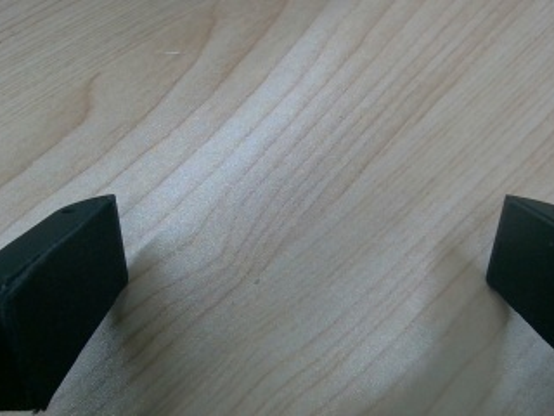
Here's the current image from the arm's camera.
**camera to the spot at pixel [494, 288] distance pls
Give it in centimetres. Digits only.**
9.8

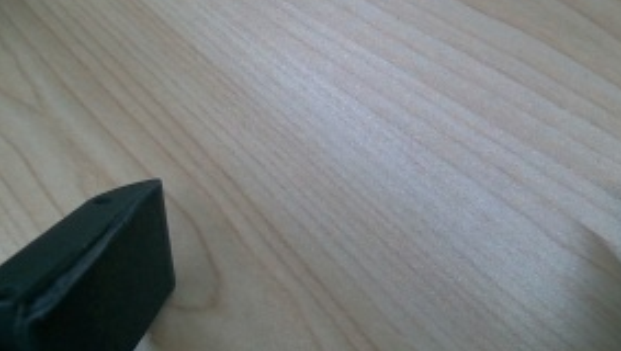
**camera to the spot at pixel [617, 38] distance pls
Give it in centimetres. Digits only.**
12.5

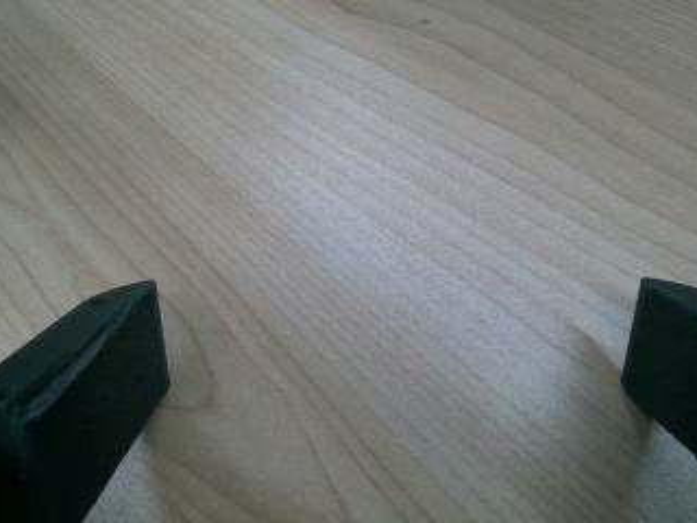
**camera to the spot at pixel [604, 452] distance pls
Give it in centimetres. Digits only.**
9.5

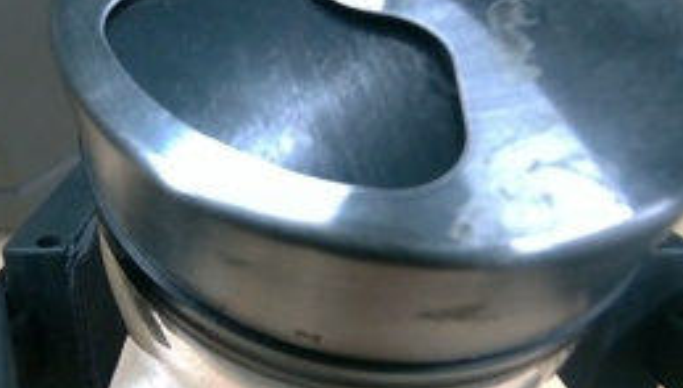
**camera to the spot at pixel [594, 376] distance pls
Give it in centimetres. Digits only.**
8.5

